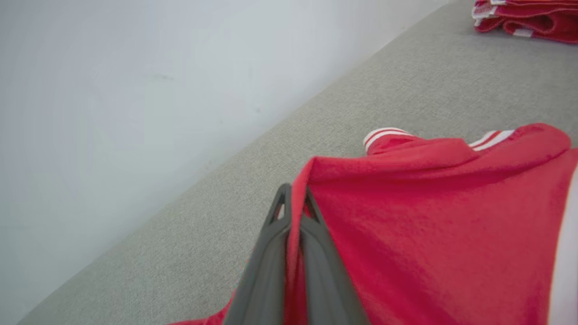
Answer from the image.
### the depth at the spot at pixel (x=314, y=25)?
roughly 52.2 centimeters

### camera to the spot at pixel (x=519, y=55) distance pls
roughly 23.4 centimeters

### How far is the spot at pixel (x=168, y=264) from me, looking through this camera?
roughly 23.1 centimeters

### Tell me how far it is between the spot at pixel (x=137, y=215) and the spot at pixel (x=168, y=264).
roughly 37.8 centimeters

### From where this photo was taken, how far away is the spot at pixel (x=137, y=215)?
roughly 52.8 centimeters

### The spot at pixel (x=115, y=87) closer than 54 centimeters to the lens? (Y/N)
Y

